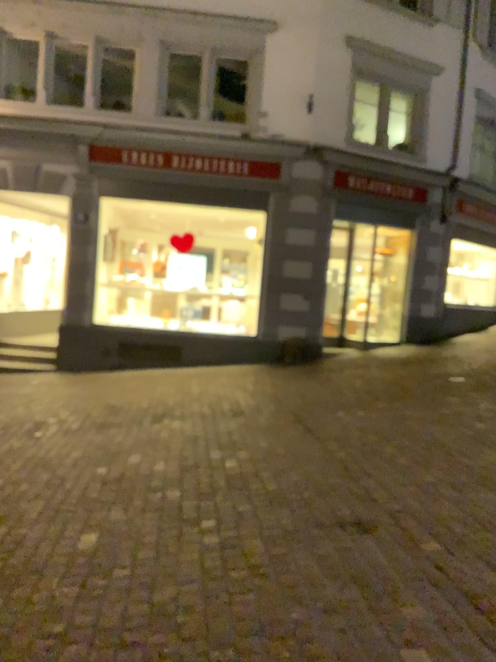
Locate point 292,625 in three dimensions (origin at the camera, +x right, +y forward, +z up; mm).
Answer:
(168, 2084, -1132)

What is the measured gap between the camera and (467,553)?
261cm

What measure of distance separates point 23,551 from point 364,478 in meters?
2.09

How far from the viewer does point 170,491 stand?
3.57 m

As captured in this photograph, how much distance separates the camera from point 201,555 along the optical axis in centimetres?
267

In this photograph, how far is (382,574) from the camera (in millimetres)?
2439

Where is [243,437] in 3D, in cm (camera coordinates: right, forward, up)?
(-4, 482, -98)

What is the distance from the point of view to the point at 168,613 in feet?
7.22

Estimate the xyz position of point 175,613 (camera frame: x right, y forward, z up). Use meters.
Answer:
(-0.28, 2.20, -1.14)

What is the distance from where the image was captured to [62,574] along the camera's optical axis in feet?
8.34

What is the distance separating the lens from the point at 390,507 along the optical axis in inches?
126

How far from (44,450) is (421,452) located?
3052 millimetres

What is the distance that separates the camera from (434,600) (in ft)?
7.29

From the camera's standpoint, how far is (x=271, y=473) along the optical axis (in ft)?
12.6

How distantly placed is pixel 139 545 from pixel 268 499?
87 centimetres
